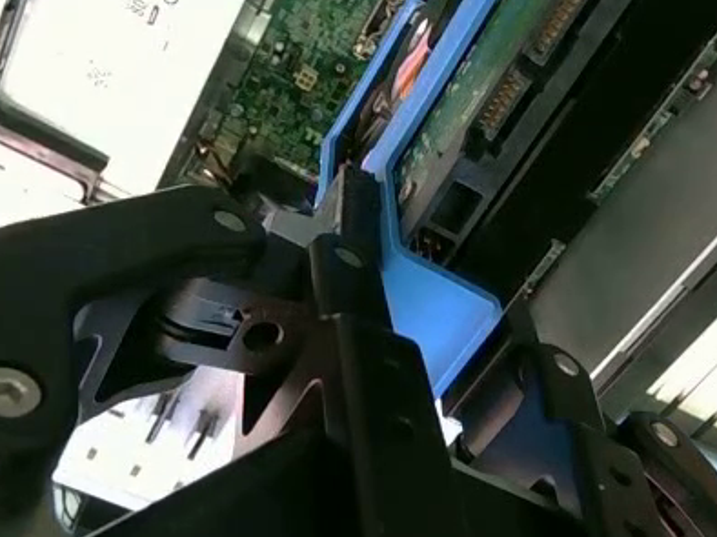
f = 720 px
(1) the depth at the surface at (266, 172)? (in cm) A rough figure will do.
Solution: Looks like 41cm.
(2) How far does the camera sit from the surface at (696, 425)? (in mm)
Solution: That's 591mm.
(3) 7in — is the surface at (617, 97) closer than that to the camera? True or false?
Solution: True
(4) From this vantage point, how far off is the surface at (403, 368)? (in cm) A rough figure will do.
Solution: About 9cm from the camera.
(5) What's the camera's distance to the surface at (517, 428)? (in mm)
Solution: I'd estimate 119mm.
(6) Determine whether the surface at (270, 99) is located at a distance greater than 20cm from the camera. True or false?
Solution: True
